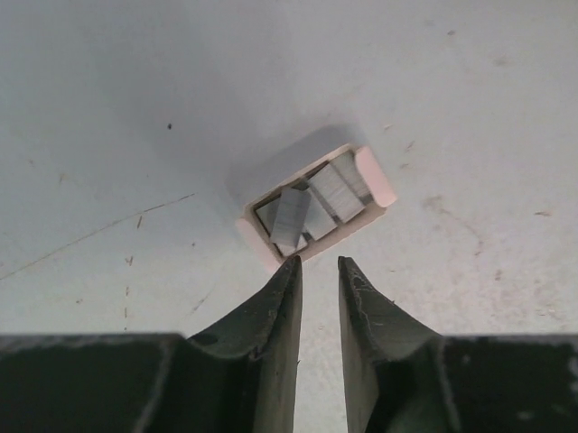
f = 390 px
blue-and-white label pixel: blue-and-white label not found
the small pink-white box at [374, 177] sideways correction: right: 0.9 inches
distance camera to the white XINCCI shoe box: no white XINCCI shoe box visible
